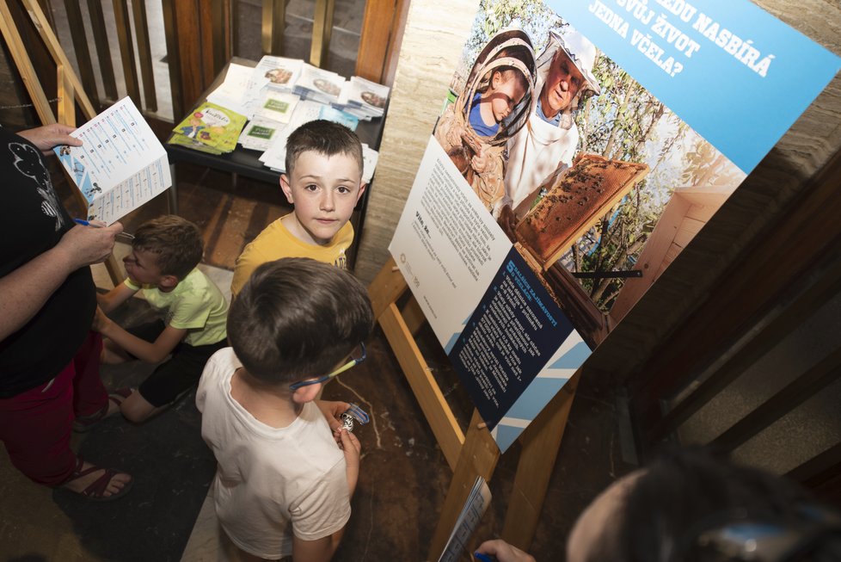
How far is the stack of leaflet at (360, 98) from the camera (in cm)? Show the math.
Edge pixels: (341, 91), (386, 106)
Actual size ≈ 28.2 cm
Apparent size = √((386 - 341)² + (106 - 91)²) = 47 px
Focal length ≈ 520 px
Distance = focal length · actual size / apparent size = 520 · 28.2 / 47 = 312.0 cm
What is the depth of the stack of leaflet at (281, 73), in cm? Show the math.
Edge pixels: (254, 71), (298, 76)
Actual size ≈ 27.5 cm
Apparent size = √((298 - 254)² + (76 - 71)²) = 44 px
Distance = focal length · actual size / apparent size = 520 · 27.5 / 44 = 325.0 cm
